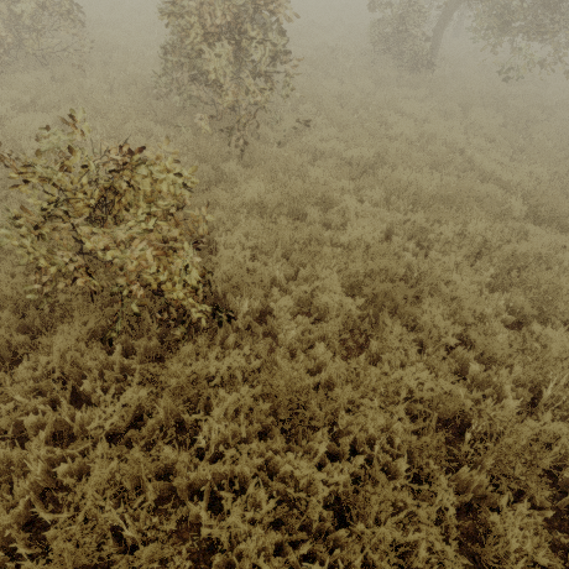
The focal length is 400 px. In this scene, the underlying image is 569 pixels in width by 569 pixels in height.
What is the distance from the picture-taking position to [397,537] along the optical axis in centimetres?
308

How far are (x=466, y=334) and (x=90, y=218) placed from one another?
14.9 feet

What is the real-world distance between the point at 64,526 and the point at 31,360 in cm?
155

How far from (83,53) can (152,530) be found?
11048 millimetres

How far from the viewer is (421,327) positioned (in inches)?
199

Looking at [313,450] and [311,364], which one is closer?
[313,450]

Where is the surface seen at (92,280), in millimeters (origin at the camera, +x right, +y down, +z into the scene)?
(-1696, -48, 3498)

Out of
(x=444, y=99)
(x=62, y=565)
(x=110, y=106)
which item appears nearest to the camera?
(x=62, y=565)

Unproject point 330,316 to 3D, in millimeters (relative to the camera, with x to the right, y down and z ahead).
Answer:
(568, 371, 4862)

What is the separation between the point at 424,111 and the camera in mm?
10471

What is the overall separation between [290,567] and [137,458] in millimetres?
1492

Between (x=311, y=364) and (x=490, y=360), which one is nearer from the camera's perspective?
(x=311, y=364)

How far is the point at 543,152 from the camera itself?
938cm

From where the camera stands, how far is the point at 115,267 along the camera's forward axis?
4.21 metres

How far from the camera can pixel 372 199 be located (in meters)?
7.06

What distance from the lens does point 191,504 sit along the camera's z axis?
328 cm

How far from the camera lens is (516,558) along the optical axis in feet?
10.5

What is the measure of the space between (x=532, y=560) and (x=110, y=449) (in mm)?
3708

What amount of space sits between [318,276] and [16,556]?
12.8 feet

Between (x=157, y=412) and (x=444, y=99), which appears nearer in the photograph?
(x=157, y=412)

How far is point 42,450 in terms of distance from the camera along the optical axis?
10.7ft

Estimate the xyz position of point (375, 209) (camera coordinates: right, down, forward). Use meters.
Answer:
(1.57, -1.31, 6.76)

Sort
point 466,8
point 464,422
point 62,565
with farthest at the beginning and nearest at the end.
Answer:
point 466,8
point 464,422
point 62,565
